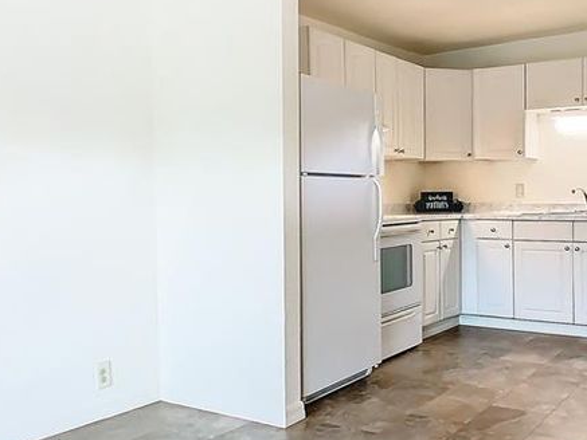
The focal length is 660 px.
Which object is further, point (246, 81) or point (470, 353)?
point (470, 353)

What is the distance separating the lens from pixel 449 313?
5.02 metres

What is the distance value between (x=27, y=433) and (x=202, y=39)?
2042mm

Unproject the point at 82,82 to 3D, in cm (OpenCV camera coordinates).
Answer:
(-101, -68, 340)

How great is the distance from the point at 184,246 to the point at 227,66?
3.18ft

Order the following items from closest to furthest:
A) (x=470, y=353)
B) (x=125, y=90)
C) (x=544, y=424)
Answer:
(x=544, y=424), (x=125, y=90), (x=470, y=353)

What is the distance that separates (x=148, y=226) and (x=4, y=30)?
116 centimetres

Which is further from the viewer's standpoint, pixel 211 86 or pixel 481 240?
pixel 481 240

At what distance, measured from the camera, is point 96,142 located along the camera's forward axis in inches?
136

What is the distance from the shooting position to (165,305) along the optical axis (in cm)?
370

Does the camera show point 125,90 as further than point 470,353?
No

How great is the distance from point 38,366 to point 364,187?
1831mm

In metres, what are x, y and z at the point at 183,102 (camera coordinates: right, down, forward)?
(-0.56, -0.62, 3.56)

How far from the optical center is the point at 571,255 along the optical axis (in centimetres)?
458

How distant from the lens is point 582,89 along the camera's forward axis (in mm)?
4763

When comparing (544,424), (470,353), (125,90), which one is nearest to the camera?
(544,424)

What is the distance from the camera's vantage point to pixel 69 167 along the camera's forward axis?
3341 mm

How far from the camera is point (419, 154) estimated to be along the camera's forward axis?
17.7ft

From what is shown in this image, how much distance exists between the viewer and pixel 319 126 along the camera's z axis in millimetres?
3373

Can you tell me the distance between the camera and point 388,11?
4.56 m

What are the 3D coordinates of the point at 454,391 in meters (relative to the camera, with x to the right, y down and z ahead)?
(0.89, 0.94, 3.54)

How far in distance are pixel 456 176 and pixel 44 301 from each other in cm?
373

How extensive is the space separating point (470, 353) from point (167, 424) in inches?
80.5
